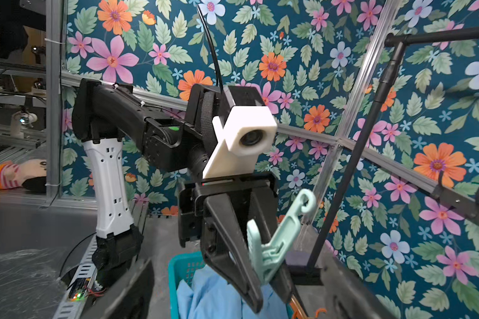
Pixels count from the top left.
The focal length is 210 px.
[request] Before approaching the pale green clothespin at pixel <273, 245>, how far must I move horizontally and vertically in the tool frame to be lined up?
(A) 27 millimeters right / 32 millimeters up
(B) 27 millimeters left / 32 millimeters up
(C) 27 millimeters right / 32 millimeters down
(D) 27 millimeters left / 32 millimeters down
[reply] (C)
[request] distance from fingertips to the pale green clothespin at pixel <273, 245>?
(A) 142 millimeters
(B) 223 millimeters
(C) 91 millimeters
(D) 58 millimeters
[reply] (D)
